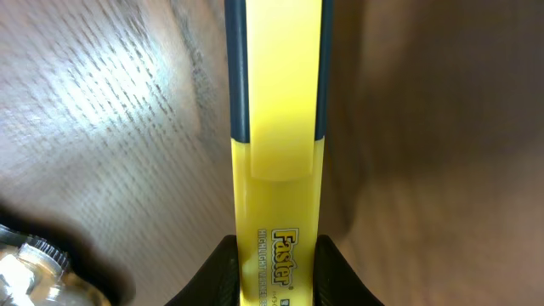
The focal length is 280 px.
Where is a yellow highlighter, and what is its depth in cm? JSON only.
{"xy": [278, 29], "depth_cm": 5.8}
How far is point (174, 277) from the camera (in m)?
0.140
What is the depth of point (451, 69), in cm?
10.0
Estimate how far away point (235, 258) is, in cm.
8.0
